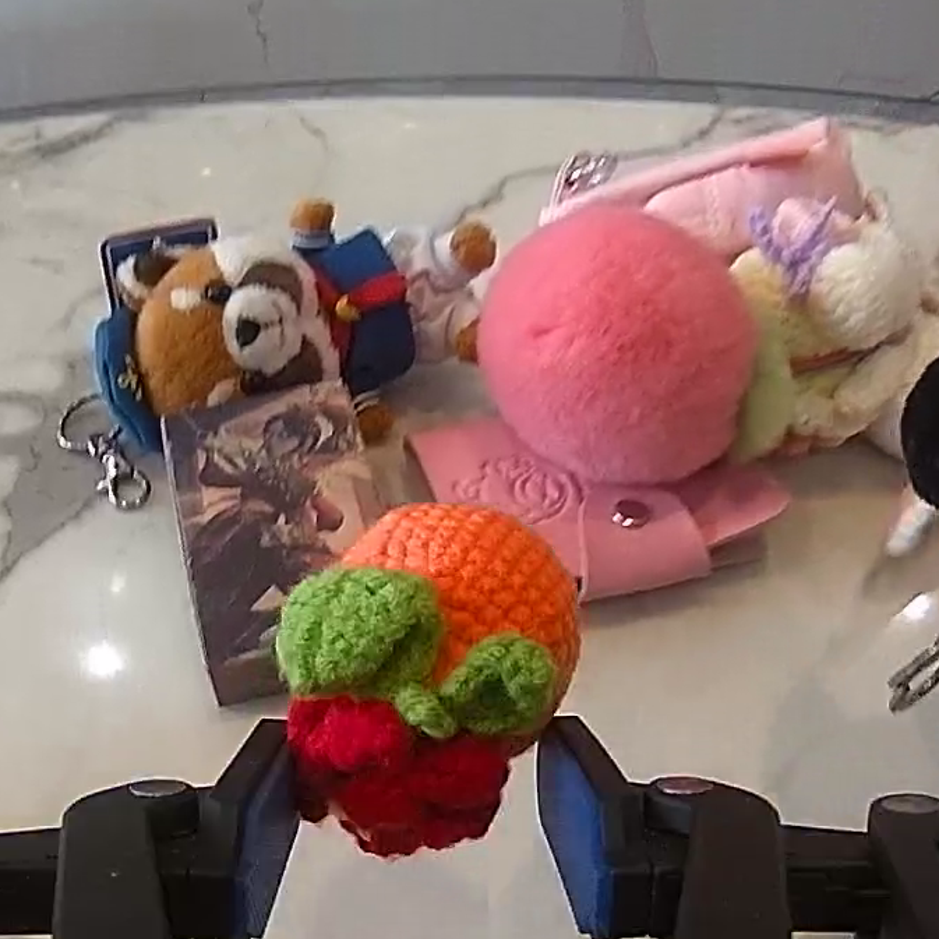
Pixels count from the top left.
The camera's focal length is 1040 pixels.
Question: If someone pokes the left side of the pink pompom from the camera's perspective, does it slide closer or farther with respect to the crocheted orange toy?
Answer: farther

Question: With focus locked on the pink wallet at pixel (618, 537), does the crocheted orange toy sit in front of the focus or behind the focus?
Answer: in front of the focus

Question: To make 'the crocheted orange toy is ___ the camera than the pink pompom' true, which would you put in the blank, closer to or farther from?
Answer: closer to

Question: To slide the pink pompom toward the centre of the photo, which side of it should I push, right or left?
Answer: right

Question: Which way, right or left, should the view swing so the shot moves off the crocheted orange toy and onto the pink wallet?
Answer: right

Question: Turning the photo upside down by flipping it top to bottom, on which side would the pink wallet appear, right or left?
Answer: right

